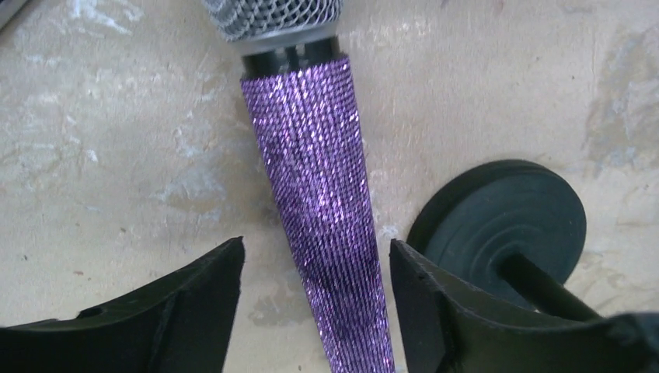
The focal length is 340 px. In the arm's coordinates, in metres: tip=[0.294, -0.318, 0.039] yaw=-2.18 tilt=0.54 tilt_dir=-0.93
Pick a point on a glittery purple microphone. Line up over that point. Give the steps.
Glittery purple microphone: at (298, 89)
Where the gripper would land: (316, 244)
Gap right in the image ~ -0.008 m
Gap up in the image ~ 0.066 m
Image right, in the arm's axes = (cos(yaw), sin(yaw)) = (cos(-2.18), sin(-2.18)) = (-0.572, -0.820)
Image up, in the arm's axes = (-sin(yaw), cos(yaw)) = (0.820, -0.572)
Move = gap right * image right + gap up * image up = -0.008 * (-0.572, -0.820) + 0.066 * (0.820, -0.572) = (0.059, -0.031) m
New position = tip + move = (0.294, -0.318) + (0.059, -0.031) = (0.353, -0.349) m
Distance to move = sqrt(0.059**2 + (-0.031)**2) = 0.067 m
Lined up already (within 0.02 m)? 0.067 >= 0.02, so no
